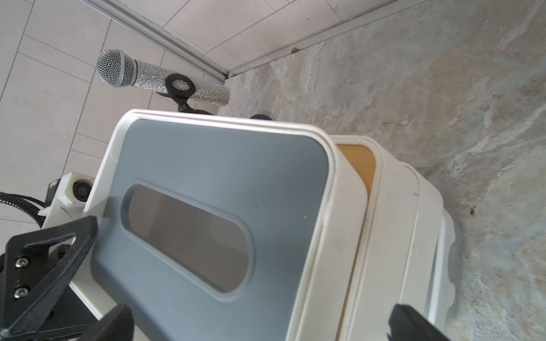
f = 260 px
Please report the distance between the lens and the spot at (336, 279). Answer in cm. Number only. 12.5
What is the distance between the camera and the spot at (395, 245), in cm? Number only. 16.5
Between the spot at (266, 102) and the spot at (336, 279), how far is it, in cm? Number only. 51.1
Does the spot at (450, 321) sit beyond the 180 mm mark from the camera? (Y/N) Y.
